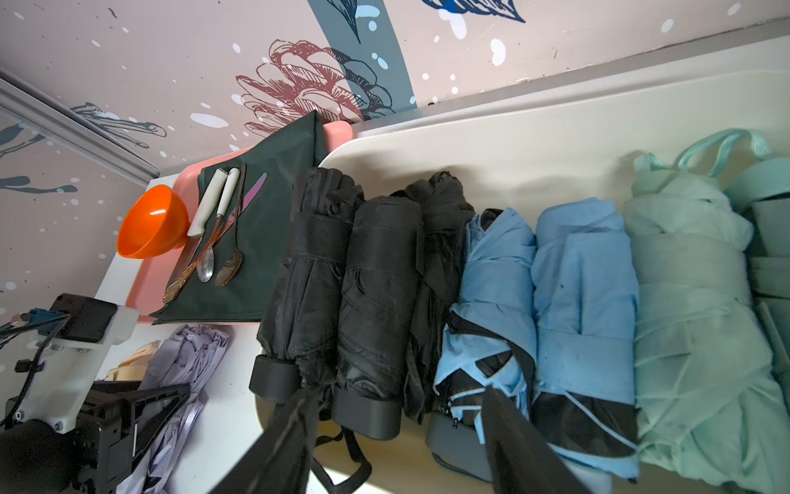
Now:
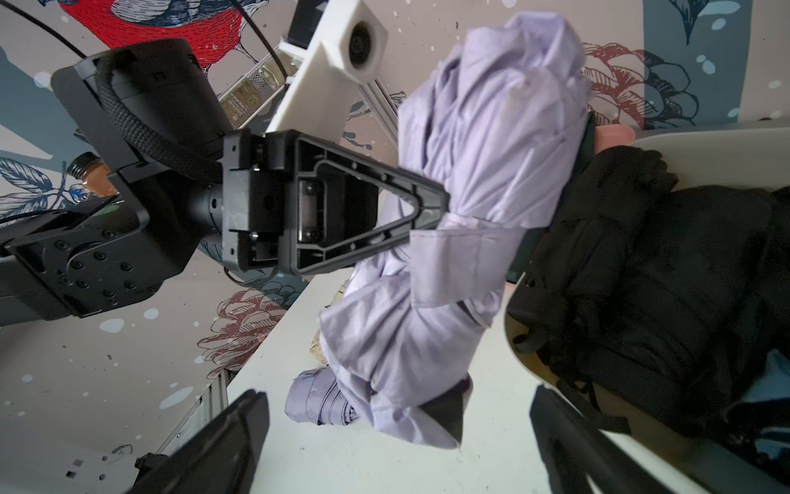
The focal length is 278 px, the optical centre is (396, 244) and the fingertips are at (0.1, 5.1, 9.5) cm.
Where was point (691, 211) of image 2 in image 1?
[369, 227]
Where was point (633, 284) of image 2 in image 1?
[345, 315]
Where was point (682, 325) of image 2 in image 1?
[381, 342]
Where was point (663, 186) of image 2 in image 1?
[349, 203]
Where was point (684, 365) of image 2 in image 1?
[393, 379]
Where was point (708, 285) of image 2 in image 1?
[390, 297]
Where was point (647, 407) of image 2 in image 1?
[377, 436]
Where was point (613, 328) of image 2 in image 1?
[341, 367]
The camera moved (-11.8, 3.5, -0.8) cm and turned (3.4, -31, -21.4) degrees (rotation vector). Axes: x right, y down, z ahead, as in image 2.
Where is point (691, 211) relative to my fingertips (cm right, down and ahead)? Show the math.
Same point in image 1: (369, 227)
Lens distortion: small
Without the rotation = (369, 227) rotated by (-3.4, 31, 21.4) degrees = (530, 263)
Shift in x = 530 - 691 = -161 px
Pixels from centre = 530 - 396 = 134 px
Depth = (focal length * move right - pixels from centre * move ahead) / shift = (278 * (-11.8) - 134 * (-0.8)) / (-161) = (-3280.4 - (-107.2)) / (-161) = -3173.2 / (-161) = 19.7 cm
Right of the camera ~ 21.0 cm
Down from the camera ~ -2.2 cm
From the fingertips = (right, down, depth) - fingertips = (21.0, -2.2, 19.7) - (0.1, 5.1, 9.5) = (20.9, -7.3, 10.2) cm
Between the fingers? no
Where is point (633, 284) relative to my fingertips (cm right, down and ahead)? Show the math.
Same point in image 1: (345, 315)
Lens distortion: small
Without the rotation = (345, 315) rotated by (-3.4, 31, 21.4) degrees = (469, 339)
Shift in x = 469 - 633 = -164 px
Pixels from centre = 469 - 396 = 73 px
Depth = (focal length * move right - pixels from centre * move ahead) / shift = (278 * (-11.8) - 73 * (-0.8)) / (-164) = (-3280.4 - (-58.4)) / (-164) = -3222 / (-164) = 19.6 cm
Right of the camera ~ 16.8 cm
Down from the camera ~ 2.6 cm
From the fingertips = (right, down, depth) - fingertips = (16.8, 2.6, 19.6) - (0.1, 5.1, 9.5) = (16.7, -2.5, 10.1) cm
Between the fingers? no
